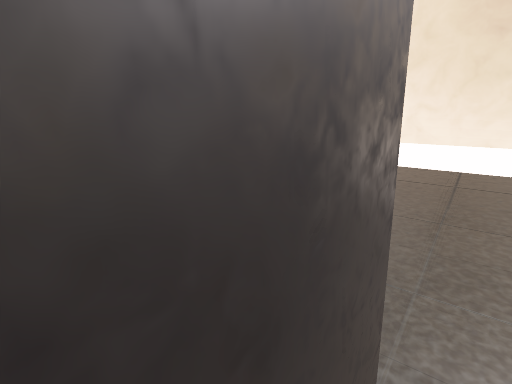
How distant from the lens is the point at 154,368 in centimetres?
10.8

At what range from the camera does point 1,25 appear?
6.1 cm

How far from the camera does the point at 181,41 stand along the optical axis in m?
0.10

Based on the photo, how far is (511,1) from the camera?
3.99 metres

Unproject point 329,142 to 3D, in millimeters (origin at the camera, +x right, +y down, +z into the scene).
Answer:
(48, -32, 198)

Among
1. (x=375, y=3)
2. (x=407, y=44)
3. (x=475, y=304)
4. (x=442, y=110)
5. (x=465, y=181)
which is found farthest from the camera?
(x=442, y=110)

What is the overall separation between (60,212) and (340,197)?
0.19 m

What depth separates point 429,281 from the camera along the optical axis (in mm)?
1760

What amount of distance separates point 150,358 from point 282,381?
4.92 inches

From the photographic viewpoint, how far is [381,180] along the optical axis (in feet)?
1.05

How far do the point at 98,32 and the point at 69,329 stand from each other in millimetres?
78

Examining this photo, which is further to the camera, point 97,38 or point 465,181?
point 465,181

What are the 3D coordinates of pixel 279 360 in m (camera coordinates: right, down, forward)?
(0.015, 0.105, 0.189)

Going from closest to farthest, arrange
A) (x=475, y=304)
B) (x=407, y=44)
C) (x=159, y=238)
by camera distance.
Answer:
(x=159, y=238) → (x=407, y=44) → (x=475, y=304)

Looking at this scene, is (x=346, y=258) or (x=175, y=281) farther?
(x=346, y=258)

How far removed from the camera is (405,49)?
315 mm

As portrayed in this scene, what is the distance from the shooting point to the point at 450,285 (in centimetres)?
171.6

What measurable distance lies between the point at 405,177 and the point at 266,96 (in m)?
3.83

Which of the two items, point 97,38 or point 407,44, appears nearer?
point 97,38

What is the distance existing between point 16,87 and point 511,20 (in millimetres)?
5746

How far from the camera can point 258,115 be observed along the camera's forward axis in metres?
0.13

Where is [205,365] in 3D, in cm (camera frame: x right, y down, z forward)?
(-2.2, 7.5, 13.0)

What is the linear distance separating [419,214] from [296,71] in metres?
2.82
